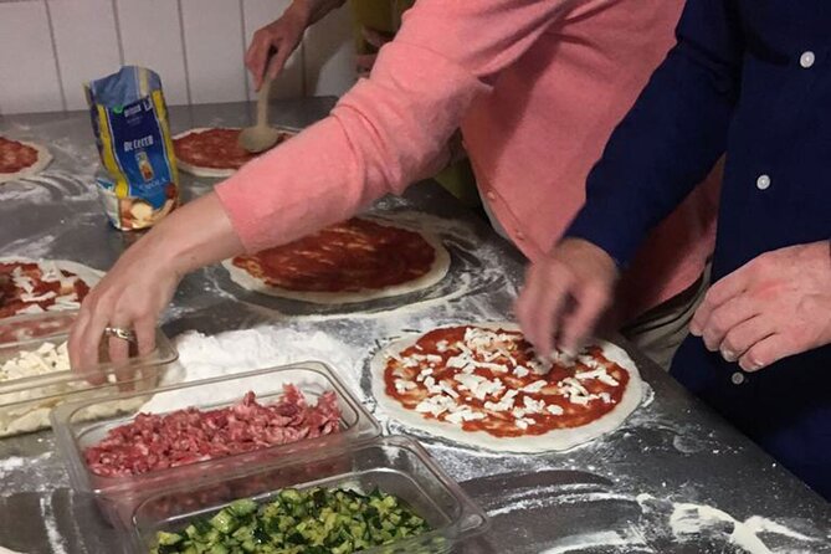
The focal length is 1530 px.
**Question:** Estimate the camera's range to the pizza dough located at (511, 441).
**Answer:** 1.57m

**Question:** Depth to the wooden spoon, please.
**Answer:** 2.42m

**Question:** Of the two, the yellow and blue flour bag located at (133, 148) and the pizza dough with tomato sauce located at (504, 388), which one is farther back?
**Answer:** the yellow and blue flour bag

